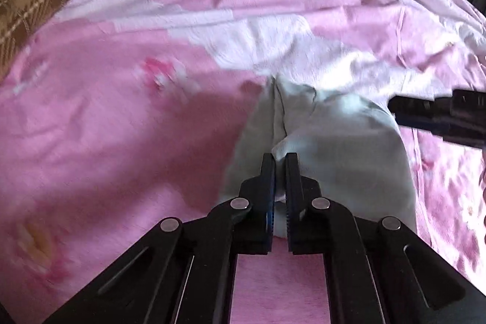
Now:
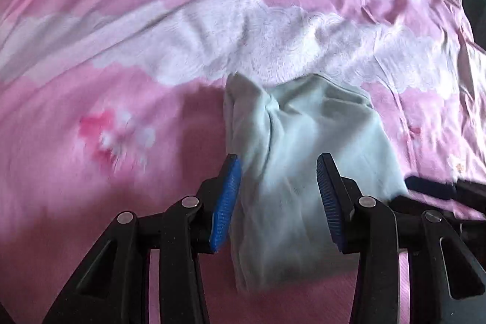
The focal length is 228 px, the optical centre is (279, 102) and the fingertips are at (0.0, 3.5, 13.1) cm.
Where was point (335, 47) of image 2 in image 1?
[365, 79]
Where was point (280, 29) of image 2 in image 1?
[320, 53]
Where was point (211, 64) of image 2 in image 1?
[259, 63]
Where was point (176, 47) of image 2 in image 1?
[235, 42]
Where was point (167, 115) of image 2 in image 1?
[214, 83]
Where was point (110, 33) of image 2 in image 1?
[186, 18]
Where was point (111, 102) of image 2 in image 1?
[173, 59]
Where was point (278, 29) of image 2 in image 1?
[319, 52]
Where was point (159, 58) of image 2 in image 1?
[220, 45]
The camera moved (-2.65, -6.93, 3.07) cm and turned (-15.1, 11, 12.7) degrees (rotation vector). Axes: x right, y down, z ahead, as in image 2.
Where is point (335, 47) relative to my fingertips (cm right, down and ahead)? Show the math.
Match in image 1: (365, 79)
Lens distortion: small
Corrected for the turn = (365, 79) rotated by (15.1, -11, -12.7) degrees = (308, 4)
Shift in y = 4 - 47 = -43 px
Pixels from centre = 4 - 102 = -98 px
Depth = (focal length * move down - pixels from centre * move ahead) / shift = (228 * (-6.93) - (-98) * 3.07) / (-43) = (-1580.04 - (-300.86)) / (-43) = -1279.18 / (-43) = 29.7 cm
Right of the camera ≈ 7.7 cm
Down from the camera ≈ -7.5 cm
From the fingertips = (right, down, depth) - fingertips = (7.7, -7.5, 29.7) - (0.0, 3.5, 13.1) = (7.7, -11.0, 16.6) cm
Would the fingertips close on that exact spot? no
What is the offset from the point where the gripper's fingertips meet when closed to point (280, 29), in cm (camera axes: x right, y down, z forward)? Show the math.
Match in image 1: (320, 53)
Lens distortion: small
Corrected for the turn = (320, 53) rotated by (15.1, -11, -12.7) degrees = (258, -18)
Shift in y = -18 - 29 = -47 px
Pixels from centre = -18 - 102 = -120 px
Depth = (focal length * move down - pixels from centre * move ahead) / shift = (228 * (-6.93) - (-120) * 3.07) / (-47) = (-1580.04 - (-368.4)) / (-47) = -1211.64 / (-47) = 25.8 cm
Right of the camera ≈ 0.1 cm
Down from the camera ≈ -8.5 cm
From the fingertips = (right, down, depth) - fingertips = (0.1, -8.5, 25.8) - (0.0, 3.5, 13.1) = (0.1, -12.0, 12.7) cm
Would the fingertips close on that exact spot? no
